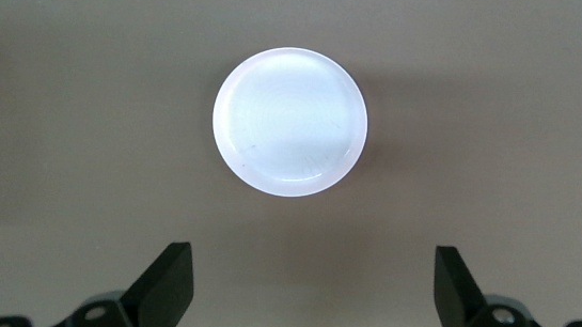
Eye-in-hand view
- Along the gripper's forward direction, how far do the fingertips have left to the plate at (x=291, y=114)? In centimetres, please.
- approximately 35 centimeters
- how far left right up down to get on the plate at (x=291, y=114)
In centimetres, please.
- 5 centimeters to the left, 1 centimeter up
